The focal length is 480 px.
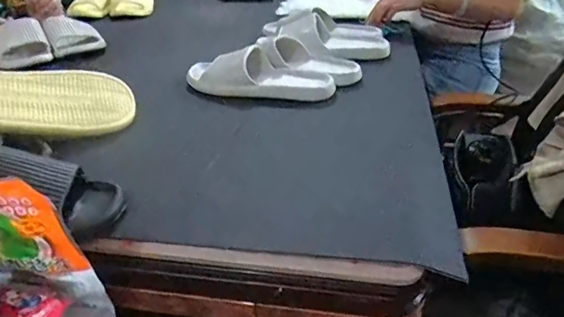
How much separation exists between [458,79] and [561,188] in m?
0.698

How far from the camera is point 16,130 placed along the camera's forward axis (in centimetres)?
63.5

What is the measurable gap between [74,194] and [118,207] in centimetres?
5.3

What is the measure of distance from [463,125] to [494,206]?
0.284 metres

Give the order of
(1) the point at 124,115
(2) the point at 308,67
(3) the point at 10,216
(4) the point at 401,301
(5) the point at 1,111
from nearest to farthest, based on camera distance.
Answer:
(3) the point at 10,216
(4) the point at 401,301
(5) the point at 1,111
(1) the point at 124,115
(2) the point at 308,67

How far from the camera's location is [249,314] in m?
0.497

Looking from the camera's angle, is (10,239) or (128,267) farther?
(128,267)

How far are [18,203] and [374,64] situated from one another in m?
0.721

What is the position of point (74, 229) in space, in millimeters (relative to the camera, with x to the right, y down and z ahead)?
(-210, 71, 487)

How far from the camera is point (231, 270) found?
474 mm

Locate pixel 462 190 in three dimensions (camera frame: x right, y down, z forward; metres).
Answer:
(0.400, 0.070, 1.069)

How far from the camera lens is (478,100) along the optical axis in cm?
119.4

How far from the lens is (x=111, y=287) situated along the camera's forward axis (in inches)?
19.88

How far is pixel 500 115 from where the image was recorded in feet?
3.968

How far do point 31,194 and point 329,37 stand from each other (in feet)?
2.621

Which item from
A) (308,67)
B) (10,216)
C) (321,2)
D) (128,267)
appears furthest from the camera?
(321,2)

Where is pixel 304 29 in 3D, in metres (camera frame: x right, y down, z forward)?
(0.046, -0.265, 0.993)

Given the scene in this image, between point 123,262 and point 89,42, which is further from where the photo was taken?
point 89,42

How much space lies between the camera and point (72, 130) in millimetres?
666

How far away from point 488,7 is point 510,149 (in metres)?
0.435

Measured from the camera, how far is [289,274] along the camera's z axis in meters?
0.458

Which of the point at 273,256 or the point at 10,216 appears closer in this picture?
the point at 10,216

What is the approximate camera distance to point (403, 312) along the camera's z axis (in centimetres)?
45.1
